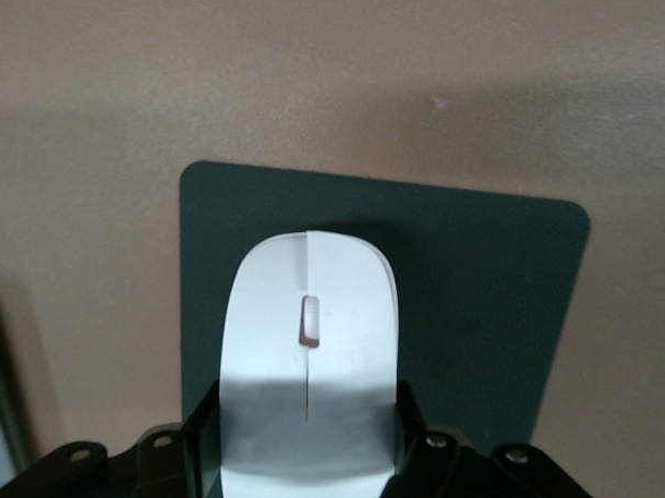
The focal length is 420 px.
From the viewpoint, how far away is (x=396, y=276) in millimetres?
173

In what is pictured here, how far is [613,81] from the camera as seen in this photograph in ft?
0.48

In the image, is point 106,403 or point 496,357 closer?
point 496,357

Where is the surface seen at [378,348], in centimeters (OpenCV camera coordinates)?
(1.4, 3.0, 12.7)

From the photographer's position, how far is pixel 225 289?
18.3 cm

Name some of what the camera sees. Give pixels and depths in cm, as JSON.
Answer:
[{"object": "glossy white oval mouse", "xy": [310, 349], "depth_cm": 12.7}]

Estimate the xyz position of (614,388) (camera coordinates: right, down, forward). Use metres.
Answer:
(0.120, 0.059, 0.175)

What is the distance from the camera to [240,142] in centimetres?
16.7

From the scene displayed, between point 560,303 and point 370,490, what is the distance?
0.10 metres

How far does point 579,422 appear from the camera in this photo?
181 mm

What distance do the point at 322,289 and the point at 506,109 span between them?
9.4 centimetres

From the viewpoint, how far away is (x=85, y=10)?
16.1cm

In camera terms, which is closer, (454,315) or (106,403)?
(454,315)

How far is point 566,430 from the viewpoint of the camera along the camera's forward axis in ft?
0.60

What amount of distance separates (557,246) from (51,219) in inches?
8.36

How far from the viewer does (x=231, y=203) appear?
0.568 ft

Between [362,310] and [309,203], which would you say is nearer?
[362,310]

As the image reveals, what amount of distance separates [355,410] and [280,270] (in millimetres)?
48
